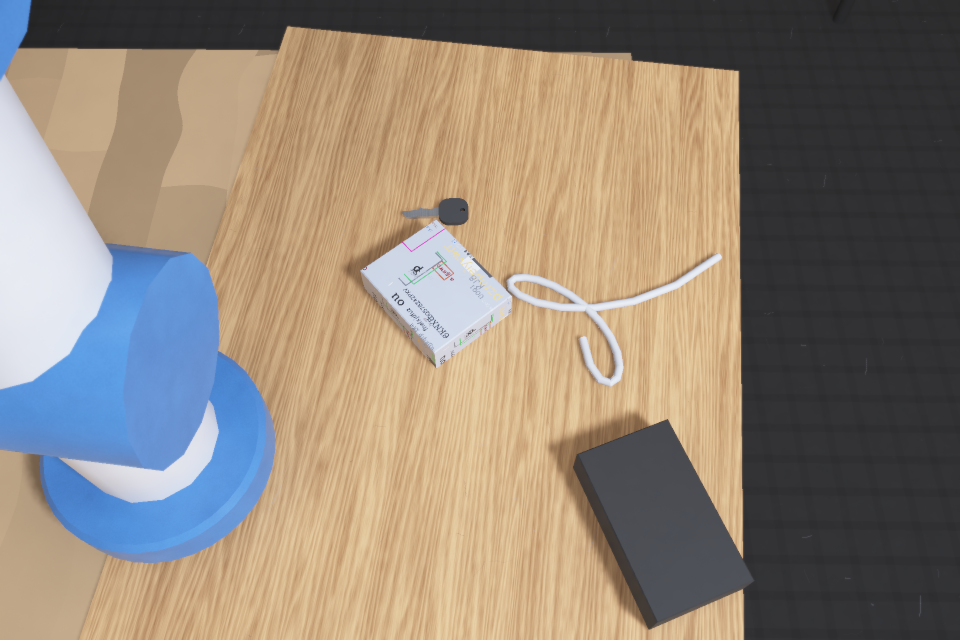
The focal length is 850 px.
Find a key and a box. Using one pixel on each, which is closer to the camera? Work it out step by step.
Key: pixel (443, 212), depth ~ 65.8 cm
Box: pixel (660, 524), depth ~ 51.9 cm
Comparison: 51.9 < 65.8
Closer: box
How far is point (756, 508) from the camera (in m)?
1.35
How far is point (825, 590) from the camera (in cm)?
129.2
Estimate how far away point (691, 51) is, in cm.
182.2
